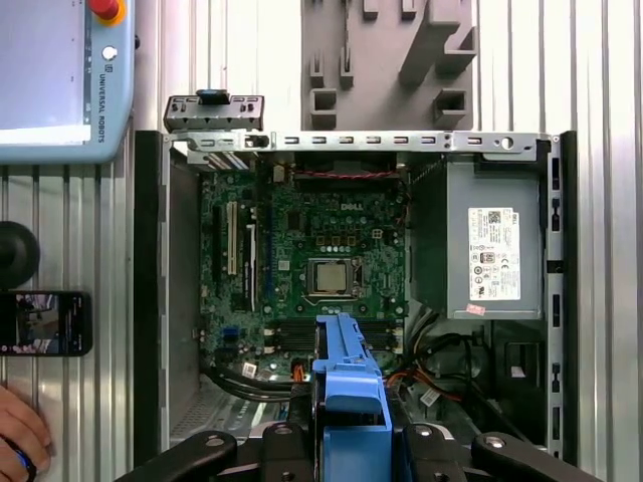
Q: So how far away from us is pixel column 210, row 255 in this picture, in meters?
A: 0.473 m
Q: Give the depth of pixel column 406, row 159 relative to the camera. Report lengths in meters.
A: 0.348 m
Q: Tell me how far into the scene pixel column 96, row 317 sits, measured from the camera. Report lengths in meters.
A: 0.493 m
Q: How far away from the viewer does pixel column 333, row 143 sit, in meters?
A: 0.318 m
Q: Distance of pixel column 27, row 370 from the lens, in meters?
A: 0.494 m
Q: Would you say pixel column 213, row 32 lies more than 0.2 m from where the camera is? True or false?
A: true
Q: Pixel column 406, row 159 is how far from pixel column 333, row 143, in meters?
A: 0.072 m
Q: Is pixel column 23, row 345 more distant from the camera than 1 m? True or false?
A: false
